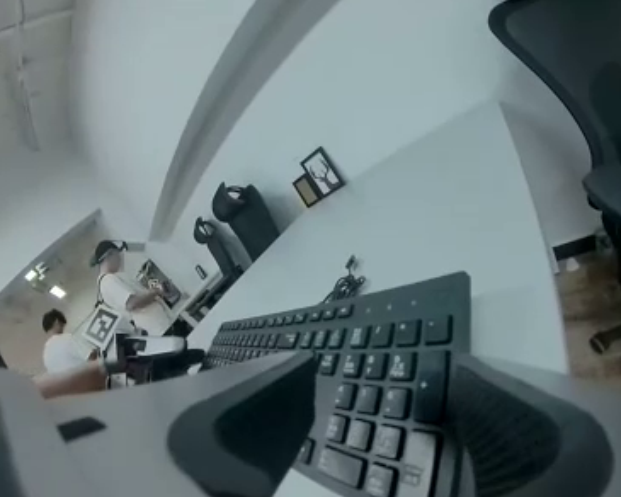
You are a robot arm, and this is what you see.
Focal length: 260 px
<question>please estimate depth for pixel [441, 154]
I need it in metres. No need to be exact. Return JSON.</question>
<answer>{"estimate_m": 0.47}</answer>
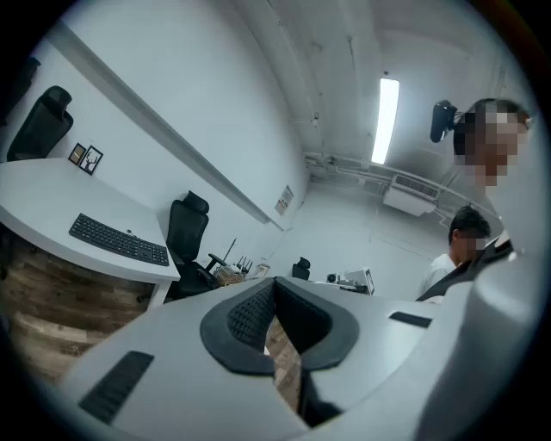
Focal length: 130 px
<question>please estimate depth for pixel [369, 230]
I need it in metres. No need to be exact. Return JSON.</question>
<answer>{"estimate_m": 2.20}</answer>
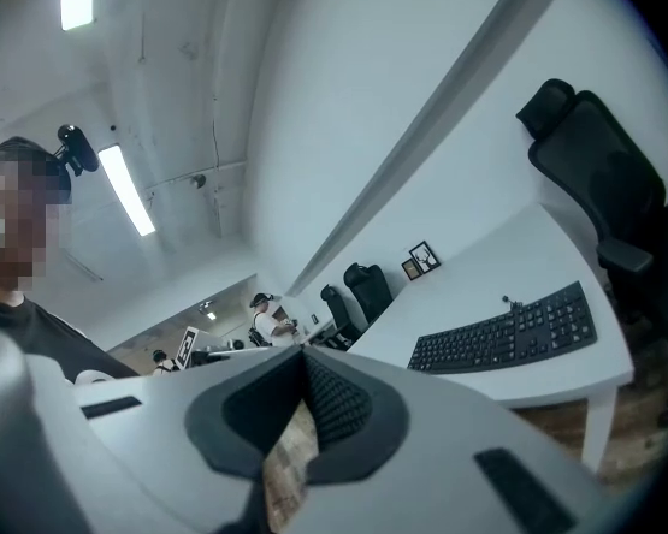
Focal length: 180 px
<question>please estimate depth for pixel [417, 214]
I need it in metres. No need to be exact. Return JSON.</question>
<answer>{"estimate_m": 1.11}</answer>
